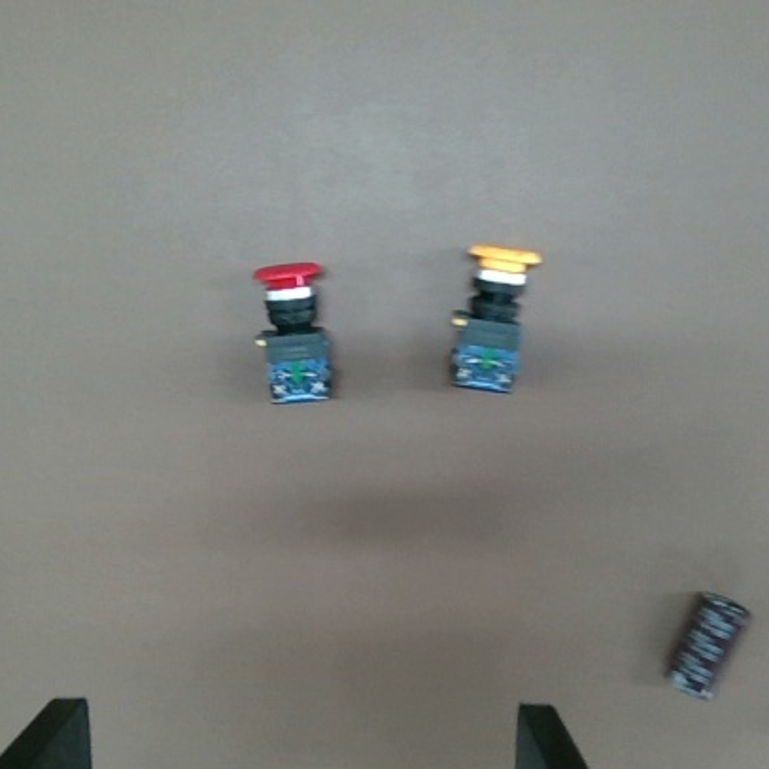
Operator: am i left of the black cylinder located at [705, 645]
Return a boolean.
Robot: true
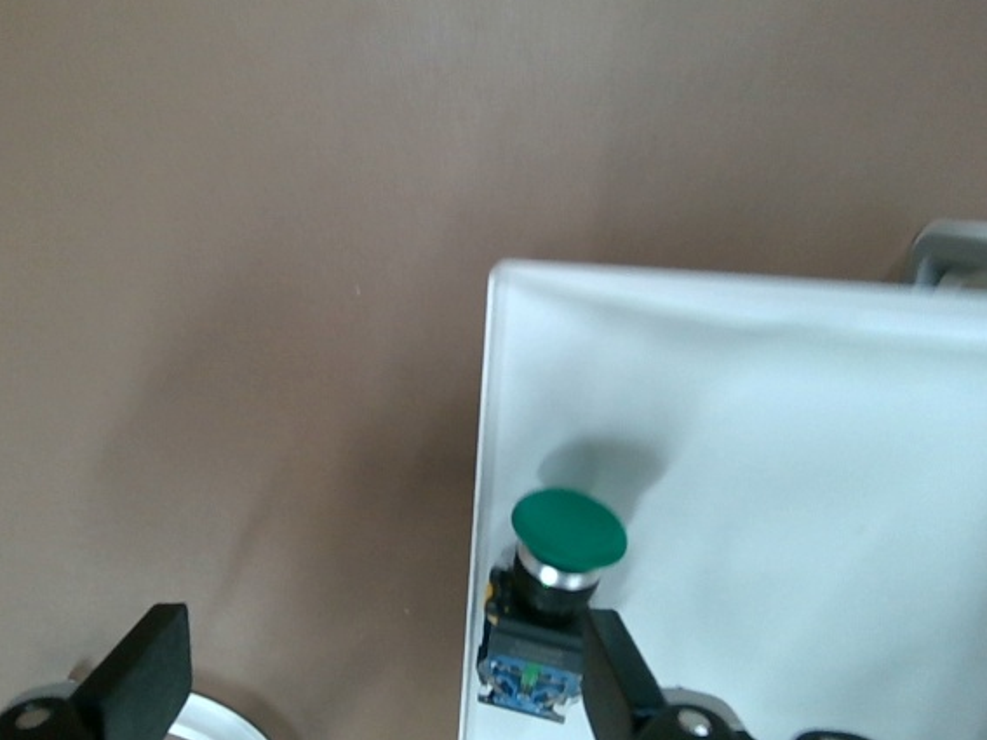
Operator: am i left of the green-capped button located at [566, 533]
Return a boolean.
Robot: true
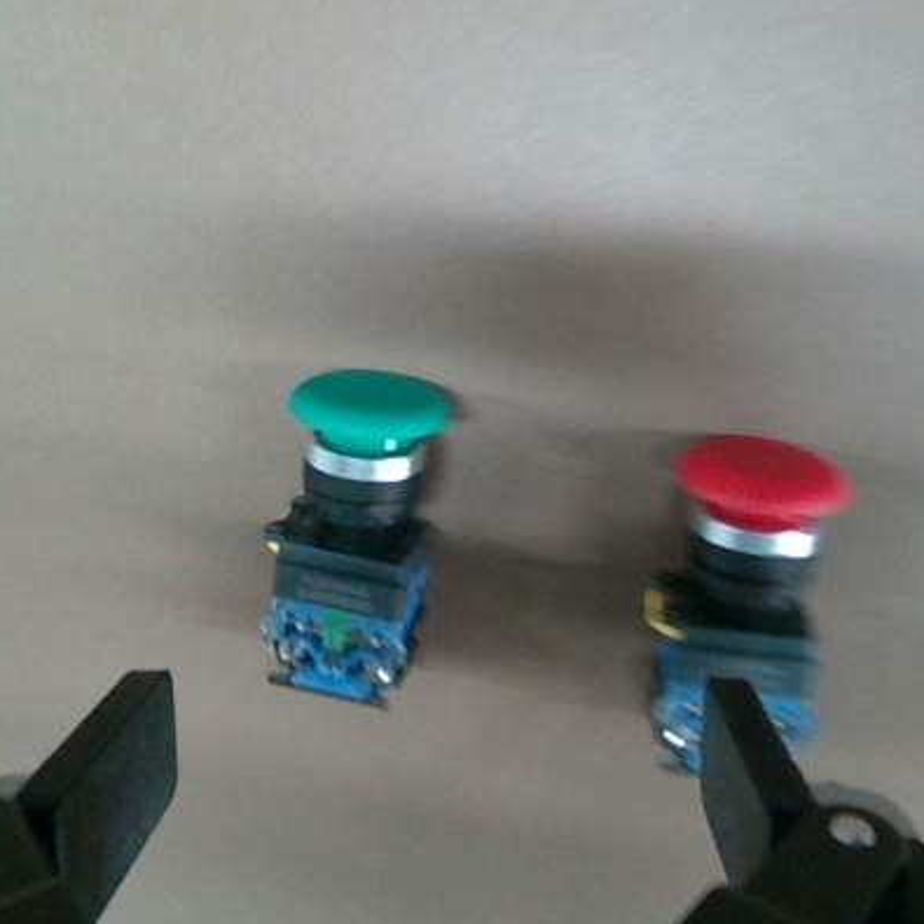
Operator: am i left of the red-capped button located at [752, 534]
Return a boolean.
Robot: true
